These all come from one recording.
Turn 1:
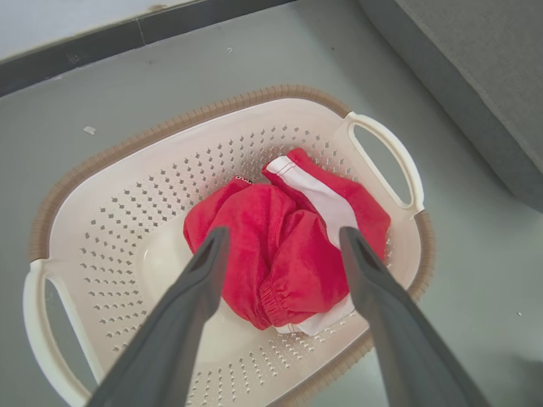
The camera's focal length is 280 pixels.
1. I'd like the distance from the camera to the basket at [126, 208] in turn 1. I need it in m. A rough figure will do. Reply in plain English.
About 0.29 m.
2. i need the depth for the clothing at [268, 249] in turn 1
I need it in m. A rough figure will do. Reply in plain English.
0.29 m.
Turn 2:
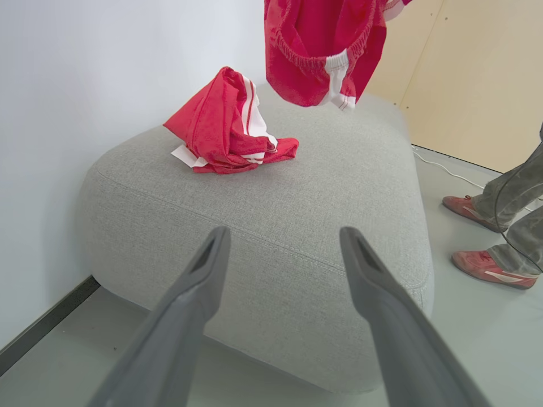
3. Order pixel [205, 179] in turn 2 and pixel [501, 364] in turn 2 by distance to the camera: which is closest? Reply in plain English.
The nearer one is pixel [205, 179] in turn 2.
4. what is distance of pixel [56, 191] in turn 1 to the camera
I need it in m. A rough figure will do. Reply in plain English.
It's roughly 0.22 m from the lens.
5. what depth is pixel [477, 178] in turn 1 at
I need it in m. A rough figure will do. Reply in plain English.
0.45 m or so.
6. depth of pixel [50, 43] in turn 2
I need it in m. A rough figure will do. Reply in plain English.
Approximately 0.35 m.
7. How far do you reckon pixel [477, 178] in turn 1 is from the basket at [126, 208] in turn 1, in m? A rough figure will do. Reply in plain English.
I get 0.52 m.
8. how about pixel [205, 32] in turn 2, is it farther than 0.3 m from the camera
yes
